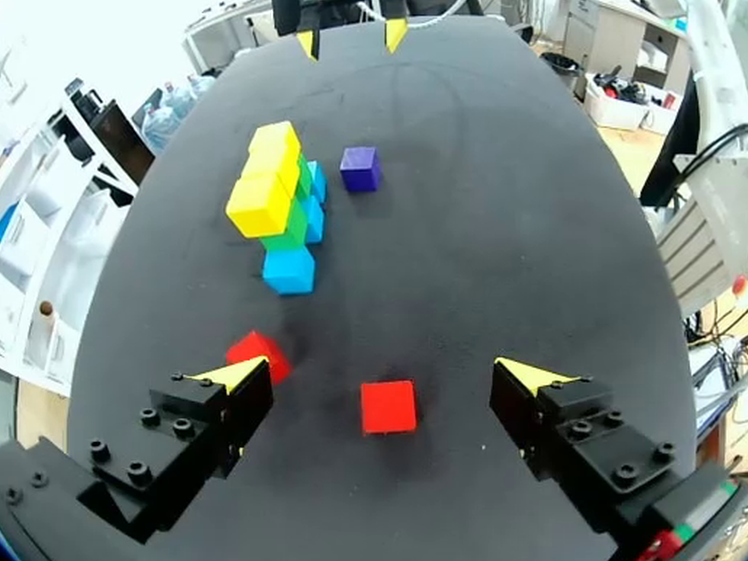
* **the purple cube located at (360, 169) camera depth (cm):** 26.6
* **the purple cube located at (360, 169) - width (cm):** 3.6
